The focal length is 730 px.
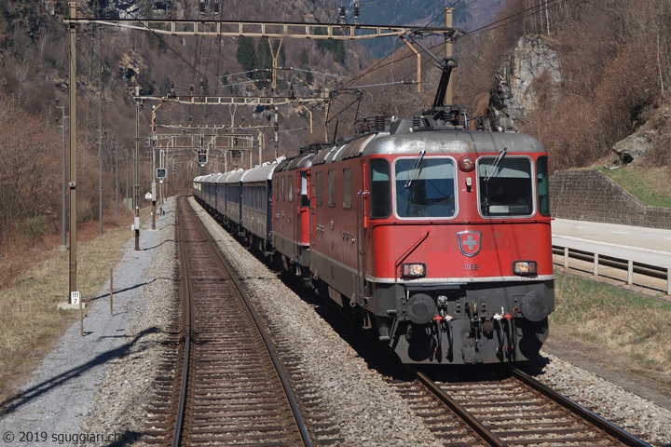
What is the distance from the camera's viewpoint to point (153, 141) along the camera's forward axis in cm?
4022

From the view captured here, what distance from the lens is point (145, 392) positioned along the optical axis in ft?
30.3

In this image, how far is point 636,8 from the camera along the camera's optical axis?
148 feet

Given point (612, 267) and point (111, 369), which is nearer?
point (111, 369)

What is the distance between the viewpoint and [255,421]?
805 cm

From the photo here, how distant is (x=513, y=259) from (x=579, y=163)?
3564 centimetres

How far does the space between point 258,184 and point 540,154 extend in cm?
1719

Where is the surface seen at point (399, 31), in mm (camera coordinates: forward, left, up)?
(17391, -1522, 4588)

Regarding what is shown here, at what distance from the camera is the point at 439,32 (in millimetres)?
15781

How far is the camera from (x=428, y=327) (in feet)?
30.2

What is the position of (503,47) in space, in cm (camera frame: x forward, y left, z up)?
(7050, -1626, 1707)

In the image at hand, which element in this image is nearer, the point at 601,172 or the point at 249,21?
the point at 249,21

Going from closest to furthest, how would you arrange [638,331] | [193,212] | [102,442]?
[102,442], [638,331], [193,212]

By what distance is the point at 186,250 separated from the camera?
28.9 m

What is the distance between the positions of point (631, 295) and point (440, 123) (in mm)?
5954

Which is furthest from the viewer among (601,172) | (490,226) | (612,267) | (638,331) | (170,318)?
(601,172)

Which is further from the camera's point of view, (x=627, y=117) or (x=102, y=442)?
(x=627, y=117)

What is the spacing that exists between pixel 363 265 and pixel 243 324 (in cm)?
471

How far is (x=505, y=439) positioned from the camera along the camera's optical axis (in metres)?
7.26

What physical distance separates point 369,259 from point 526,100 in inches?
1773

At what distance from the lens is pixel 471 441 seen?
7.22 m

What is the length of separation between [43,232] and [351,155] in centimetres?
2929

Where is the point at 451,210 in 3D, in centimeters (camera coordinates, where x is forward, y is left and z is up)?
(932, -148, 16)
